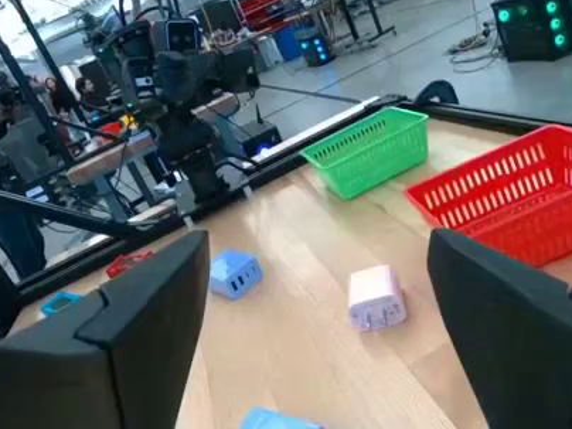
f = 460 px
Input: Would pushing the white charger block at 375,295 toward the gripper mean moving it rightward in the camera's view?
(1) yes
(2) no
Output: (2) no
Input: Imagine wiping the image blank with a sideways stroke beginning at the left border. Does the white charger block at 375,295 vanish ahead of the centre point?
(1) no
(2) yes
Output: (1) no
